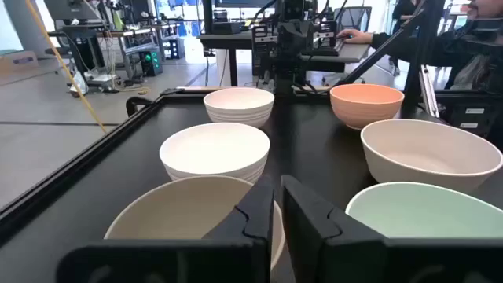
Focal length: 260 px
Q: Relative to the white bowl at (217, 148), which way is the salmon-orange bowl at (364, 109) in the photo: right or left?
A: right
Q: Moving 20 cm along the pointing direction, do the gripper's fingertips overshoot the white bowl at (217, 148)? Write 1 for yes and 0 for no.
A: 0
Q: Does moving the gripper forward 20 cm result in the fingertips passing the salmon-orange bowl at (364, 109)? Write 1 for yes and 0 for no.
A: 0
